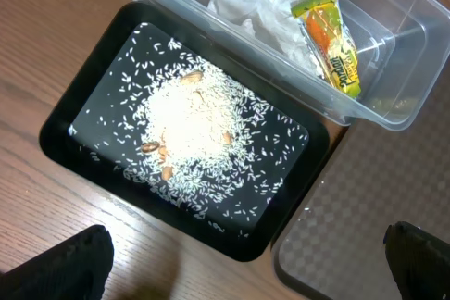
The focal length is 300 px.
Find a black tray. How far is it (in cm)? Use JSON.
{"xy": [70, 153], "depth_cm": 33.3}
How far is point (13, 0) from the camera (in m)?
0.318
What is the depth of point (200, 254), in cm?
37.4
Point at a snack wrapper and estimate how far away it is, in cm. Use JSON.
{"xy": [317, 13], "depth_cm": 32.9}
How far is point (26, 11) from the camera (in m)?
0.321
